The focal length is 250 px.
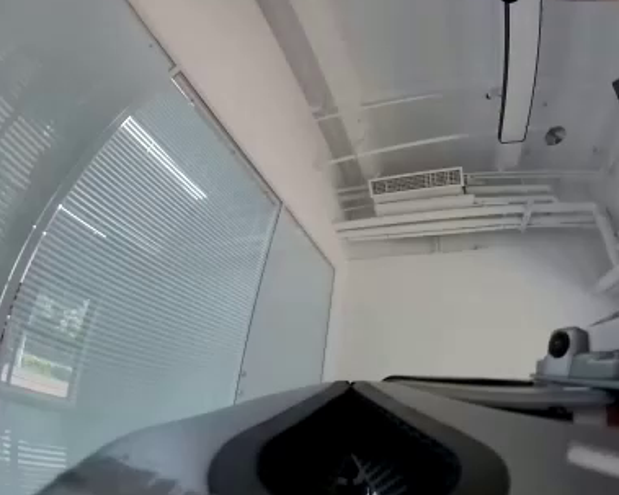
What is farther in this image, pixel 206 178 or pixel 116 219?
pixel 206 178

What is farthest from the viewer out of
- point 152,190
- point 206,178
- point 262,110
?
point 262,110

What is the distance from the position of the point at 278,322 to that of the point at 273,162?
1.170 m

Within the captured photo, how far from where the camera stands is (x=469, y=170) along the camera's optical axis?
2378 millimetres

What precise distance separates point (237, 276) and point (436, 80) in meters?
2.240

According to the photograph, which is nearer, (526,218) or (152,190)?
(152,190)

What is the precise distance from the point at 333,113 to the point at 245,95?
106.8 centimetres

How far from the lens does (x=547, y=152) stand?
5.936 feet

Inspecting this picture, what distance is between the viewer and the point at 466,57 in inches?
59.02

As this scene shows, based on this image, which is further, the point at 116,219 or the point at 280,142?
the point at 280,142

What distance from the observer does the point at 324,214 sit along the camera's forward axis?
2481 millimetres

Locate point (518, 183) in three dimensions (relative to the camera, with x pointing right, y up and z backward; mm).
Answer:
(2340, 747, -2164)

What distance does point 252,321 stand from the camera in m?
1.436

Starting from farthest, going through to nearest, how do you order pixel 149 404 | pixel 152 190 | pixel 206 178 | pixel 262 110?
pixel 262 110, pixel 206 178, pixel 152 190, pixel 149 404

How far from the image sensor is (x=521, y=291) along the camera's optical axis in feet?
6.692

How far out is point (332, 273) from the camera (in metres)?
2.501

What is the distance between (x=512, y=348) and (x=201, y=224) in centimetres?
280.7

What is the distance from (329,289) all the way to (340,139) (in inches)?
61.52

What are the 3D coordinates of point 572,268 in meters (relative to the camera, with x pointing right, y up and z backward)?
(2.907, -0.229, -1.844)

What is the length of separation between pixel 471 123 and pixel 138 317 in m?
2.889

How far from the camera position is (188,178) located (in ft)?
3.859

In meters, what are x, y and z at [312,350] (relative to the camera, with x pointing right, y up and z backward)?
(0.015, -0.856, -1.960)

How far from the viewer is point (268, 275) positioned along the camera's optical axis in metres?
1.635
